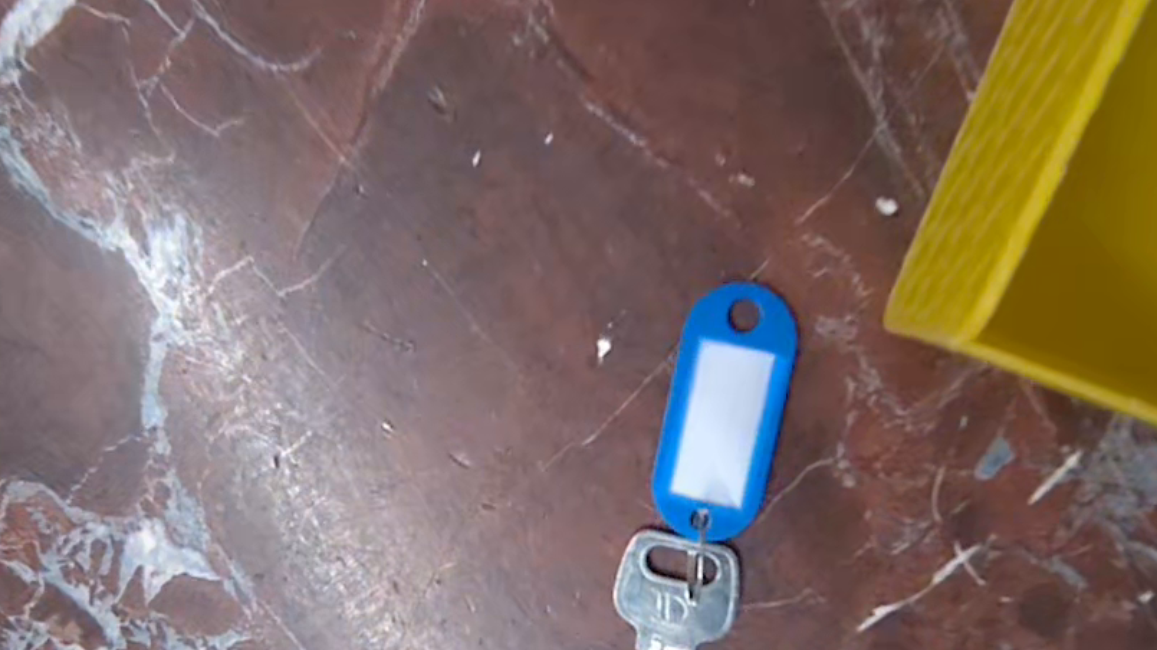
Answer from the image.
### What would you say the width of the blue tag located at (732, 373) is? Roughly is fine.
2 centimeters

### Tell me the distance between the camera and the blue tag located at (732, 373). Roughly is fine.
19 centimeters

